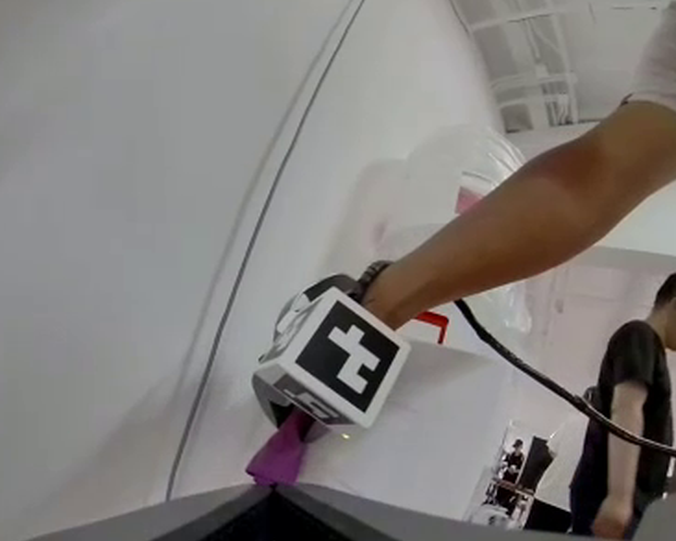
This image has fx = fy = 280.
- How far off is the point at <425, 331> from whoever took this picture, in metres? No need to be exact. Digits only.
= 0.37
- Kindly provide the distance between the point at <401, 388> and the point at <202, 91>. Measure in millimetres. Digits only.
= 421
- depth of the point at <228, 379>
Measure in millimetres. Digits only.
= 311
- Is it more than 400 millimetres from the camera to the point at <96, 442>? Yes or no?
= no
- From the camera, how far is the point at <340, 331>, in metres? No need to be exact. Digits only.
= 0.16
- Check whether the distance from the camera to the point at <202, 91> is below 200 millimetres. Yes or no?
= no
